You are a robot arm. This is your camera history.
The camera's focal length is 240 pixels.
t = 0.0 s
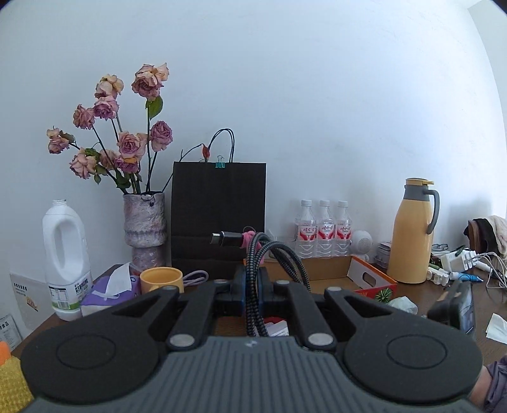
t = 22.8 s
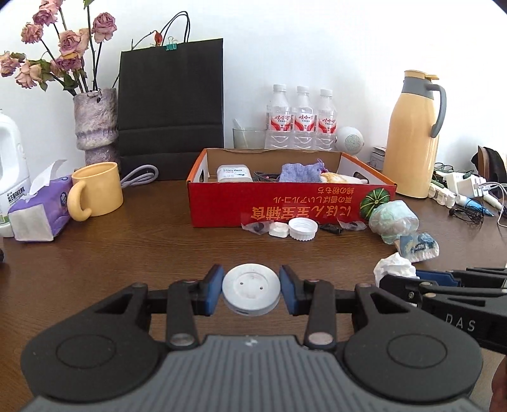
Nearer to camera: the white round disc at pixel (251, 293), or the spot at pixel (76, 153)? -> For the white round disc at pixel (251, 293) versus the spot at pixel (76, 153), closer to the camera is the white round disc at pixel (251, 293).
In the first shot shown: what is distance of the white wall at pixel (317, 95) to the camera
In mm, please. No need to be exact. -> Looking through the camera, the white wall at pixel (317, 95) is about 714 mm away.
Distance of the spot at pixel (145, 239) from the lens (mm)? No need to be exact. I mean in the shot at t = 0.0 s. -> The spot at pixel (145, 239) has a depth from the camera of 608 mm.
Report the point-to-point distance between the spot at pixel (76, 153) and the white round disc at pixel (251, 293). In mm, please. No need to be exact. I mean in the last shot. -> As the crow flies, the spot at pixel (76, 153) to the white round disc at pixel (251, 293) is 757 mm.
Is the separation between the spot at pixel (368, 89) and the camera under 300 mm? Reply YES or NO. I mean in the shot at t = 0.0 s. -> NO
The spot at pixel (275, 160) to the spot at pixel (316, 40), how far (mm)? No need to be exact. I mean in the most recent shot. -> The distance from the spot at pixel (275, 160) to the spot at pixel (316, 40) is 381 mm.
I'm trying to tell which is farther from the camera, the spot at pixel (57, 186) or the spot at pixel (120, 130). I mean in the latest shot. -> Of the spot at pixel (57, 186) and the spot at pixel (120, 130), the more remote from the camera is the spot at pixel (120, 130).
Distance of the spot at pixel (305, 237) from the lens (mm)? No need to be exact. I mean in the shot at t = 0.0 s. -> As far as I can tell, the spot at pixel (305, 237) is 709 mm from the camera.
